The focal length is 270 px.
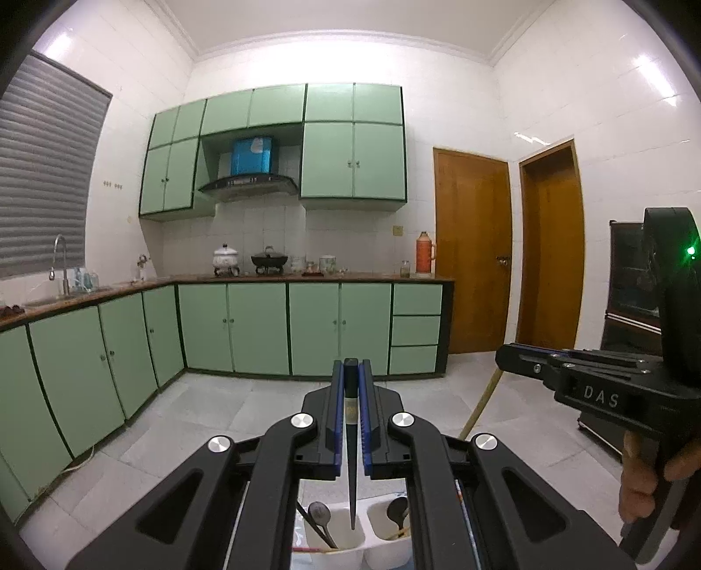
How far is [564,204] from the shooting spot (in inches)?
67.36

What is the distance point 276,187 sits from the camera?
6.392 feet

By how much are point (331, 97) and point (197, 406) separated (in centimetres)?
244.8

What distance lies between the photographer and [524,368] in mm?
144

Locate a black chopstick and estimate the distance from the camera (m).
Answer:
(351,438), 0.110 m

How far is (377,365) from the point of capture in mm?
1940

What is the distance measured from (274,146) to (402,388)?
223.0 centimetres

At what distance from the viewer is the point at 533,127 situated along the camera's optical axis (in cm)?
176.7

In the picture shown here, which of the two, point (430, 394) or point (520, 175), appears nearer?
point (430, 394)

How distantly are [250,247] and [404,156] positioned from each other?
59.81 inches

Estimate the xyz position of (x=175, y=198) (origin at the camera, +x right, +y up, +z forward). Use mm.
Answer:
(-1443, 822, 1771)

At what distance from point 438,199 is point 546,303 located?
1481 millimetres

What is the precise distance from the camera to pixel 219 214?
2.224 meters

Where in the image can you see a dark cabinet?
(630, 285)

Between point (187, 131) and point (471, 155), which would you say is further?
point (471, 155)

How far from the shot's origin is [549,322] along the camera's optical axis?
2.070 m

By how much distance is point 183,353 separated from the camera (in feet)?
6.145

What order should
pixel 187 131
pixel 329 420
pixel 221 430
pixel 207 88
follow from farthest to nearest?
pixel 207 88 > pixel 187 131 > pixel 221 430 > pixel 329 420

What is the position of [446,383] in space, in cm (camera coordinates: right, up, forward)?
(73.2, -65.0, 188.3)

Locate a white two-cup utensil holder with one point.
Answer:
(363, 537)
